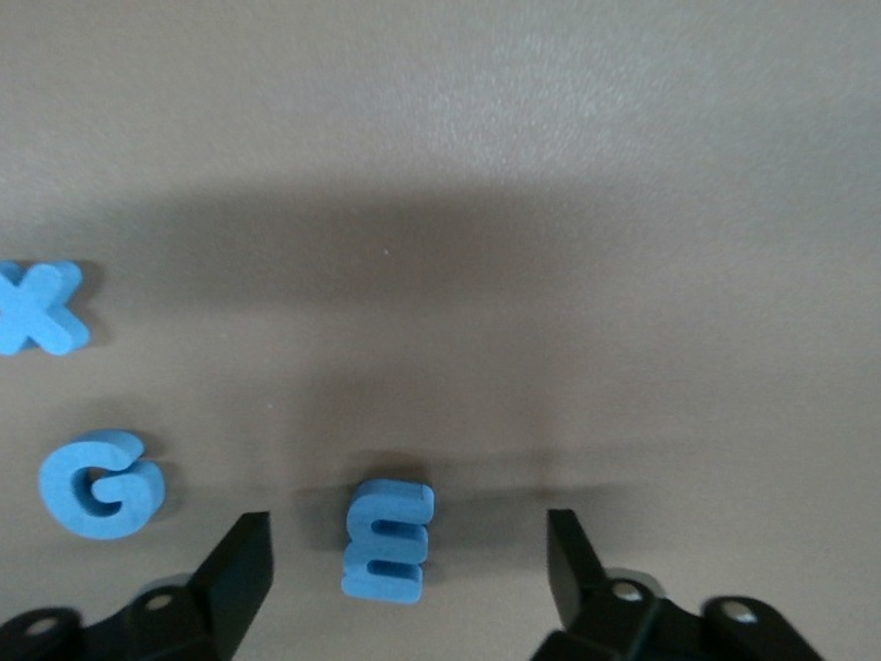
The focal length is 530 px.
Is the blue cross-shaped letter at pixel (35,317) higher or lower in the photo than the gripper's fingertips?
The blue cross-shaped letter at pixel (35,317) is higher in the photo.
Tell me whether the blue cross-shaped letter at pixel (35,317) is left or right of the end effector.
To grasp the blue cross-shaped letter at pixel (35,317), the jaws have to slide left.
